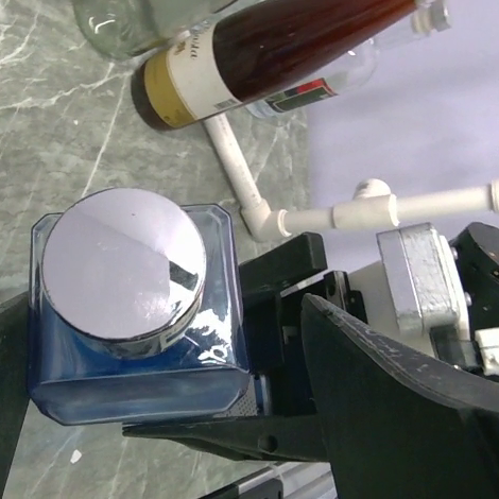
Quick one: lateral offset from the jaws to the blue bottle at (x=144, y=345)? -> left: 4 mm
